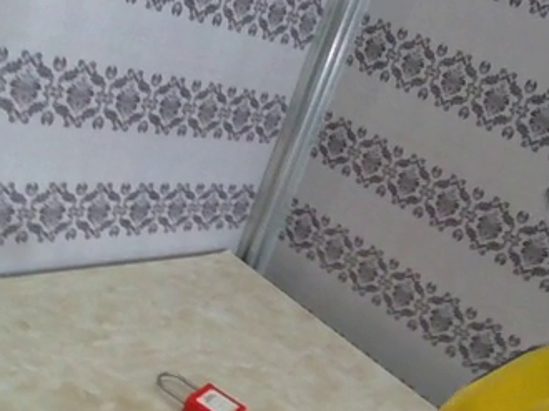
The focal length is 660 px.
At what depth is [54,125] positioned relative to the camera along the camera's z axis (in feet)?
2.173

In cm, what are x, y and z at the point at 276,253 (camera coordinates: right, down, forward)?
(0.4, 7.2, 97.2)

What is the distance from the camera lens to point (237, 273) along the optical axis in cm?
89.4

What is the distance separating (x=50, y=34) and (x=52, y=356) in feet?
0.978

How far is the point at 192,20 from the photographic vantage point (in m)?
0.727

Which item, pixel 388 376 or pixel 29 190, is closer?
pixel 29 190

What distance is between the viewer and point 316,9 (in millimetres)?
859

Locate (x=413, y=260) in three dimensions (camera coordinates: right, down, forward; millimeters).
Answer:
(177, 70, 829)

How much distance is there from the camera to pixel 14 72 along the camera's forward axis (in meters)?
0.609

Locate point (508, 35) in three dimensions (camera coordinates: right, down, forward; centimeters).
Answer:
(26.5, -19.1, 74.6)

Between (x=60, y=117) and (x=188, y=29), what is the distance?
17.1 centimetres

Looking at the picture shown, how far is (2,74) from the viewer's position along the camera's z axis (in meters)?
0.601

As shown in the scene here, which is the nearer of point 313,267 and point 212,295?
point 212,295

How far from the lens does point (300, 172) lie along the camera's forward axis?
93.6cm

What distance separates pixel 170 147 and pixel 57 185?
0.149 meters

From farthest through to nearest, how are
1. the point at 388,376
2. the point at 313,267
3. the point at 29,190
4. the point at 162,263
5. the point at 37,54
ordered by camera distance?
the point at 313,267 → the point at 162,263 → the point at 388,376 → the point at 29,190 → the point at 37,54

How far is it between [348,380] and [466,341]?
160 mm

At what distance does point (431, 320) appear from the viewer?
81.5cm

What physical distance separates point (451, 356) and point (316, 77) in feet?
1.322

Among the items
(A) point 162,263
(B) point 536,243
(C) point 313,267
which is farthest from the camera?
(C) point 313,267

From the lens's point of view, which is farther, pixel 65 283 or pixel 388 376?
pixel 388 376

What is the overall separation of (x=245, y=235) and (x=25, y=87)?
425 mm

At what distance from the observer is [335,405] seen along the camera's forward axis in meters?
0.681
